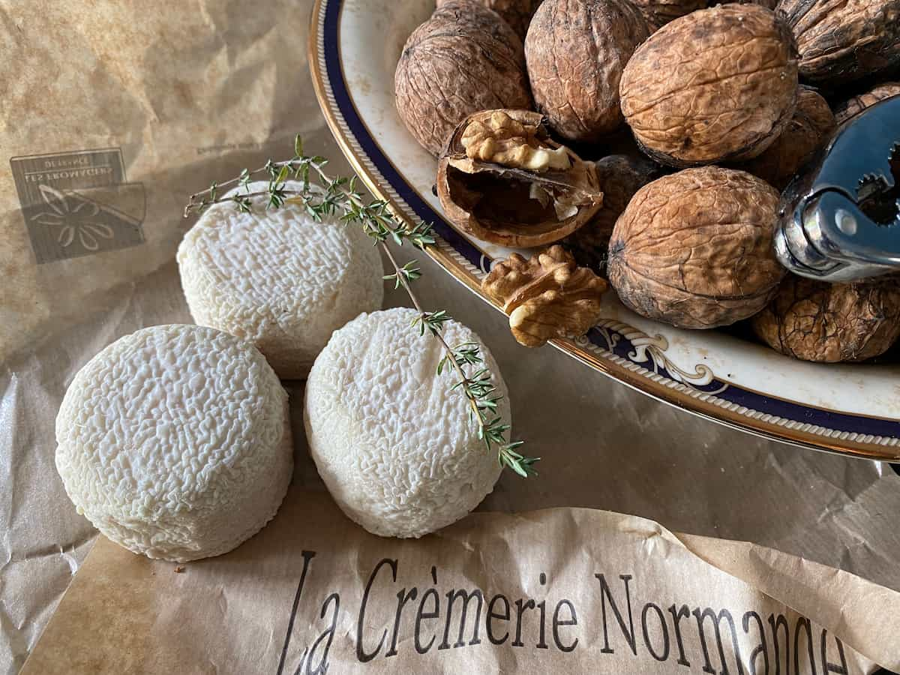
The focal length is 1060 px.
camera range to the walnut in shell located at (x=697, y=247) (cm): 22.5
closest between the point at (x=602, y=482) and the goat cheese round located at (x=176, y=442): goat cheese round located at (x=176, y=442)
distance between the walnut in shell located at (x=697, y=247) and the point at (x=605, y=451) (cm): 7.3
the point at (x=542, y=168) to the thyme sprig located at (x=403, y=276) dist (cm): 4.1
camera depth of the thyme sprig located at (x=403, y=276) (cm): 24.7
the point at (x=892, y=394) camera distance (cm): 23.3
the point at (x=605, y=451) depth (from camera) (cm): 27.9
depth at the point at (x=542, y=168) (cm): 23.3
